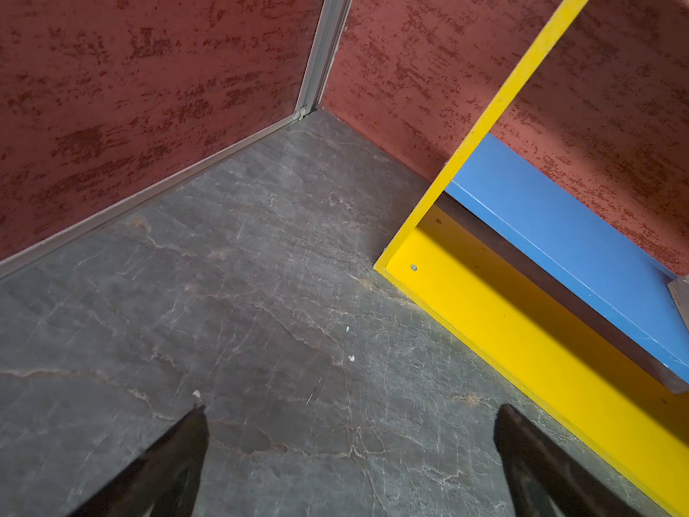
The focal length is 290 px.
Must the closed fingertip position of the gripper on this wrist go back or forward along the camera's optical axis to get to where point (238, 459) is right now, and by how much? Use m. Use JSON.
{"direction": "forward", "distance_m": 0.114}

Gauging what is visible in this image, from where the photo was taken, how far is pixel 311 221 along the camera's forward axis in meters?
0.374

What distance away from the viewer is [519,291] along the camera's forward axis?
0.447 meters

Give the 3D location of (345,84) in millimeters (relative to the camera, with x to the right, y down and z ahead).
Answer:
(3, -317, 565)

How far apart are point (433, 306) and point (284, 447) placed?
0.721ft

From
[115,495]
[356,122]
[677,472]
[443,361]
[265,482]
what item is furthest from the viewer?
[356,122]

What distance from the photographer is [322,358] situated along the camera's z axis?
27.5cm

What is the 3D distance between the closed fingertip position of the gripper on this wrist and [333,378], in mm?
182

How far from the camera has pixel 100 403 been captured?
0.652 ft

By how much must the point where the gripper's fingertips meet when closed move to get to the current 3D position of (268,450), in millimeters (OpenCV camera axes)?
(-58, 83, 123)

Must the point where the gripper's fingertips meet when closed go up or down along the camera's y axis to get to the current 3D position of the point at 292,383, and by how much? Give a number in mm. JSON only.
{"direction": "down", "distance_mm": 50}

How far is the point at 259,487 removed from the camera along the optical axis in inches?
8.02

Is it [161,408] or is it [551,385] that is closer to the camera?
[161,408]

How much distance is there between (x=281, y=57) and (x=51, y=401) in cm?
47.4

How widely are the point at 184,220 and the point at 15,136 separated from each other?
0.124 metres

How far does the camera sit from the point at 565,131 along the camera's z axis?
1.493 feet

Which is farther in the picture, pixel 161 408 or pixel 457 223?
pixel 457 223

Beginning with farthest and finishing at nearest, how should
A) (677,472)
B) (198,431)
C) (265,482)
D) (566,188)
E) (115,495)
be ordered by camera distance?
(566,188) > (677,472) > (265,482) > (198,431) > (115,495)

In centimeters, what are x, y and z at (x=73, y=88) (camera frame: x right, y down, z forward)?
(-21.4, -12.6, 23.5)

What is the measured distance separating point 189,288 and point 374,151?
406mm

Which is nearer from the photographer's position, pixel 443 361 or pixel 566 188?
pixel 443 361

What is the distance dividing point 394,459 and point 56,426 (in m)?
0.238

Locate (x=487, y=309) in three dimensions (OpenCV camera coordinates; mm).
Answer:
(197, 65, 393)

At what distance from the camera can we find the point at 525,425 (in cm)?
7.9

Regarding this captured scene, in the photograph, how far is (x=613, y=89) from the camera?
1.327ft

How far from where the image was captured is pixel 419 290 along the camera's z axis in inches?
14.26

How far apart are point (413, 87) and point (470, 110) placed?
0.353 ft
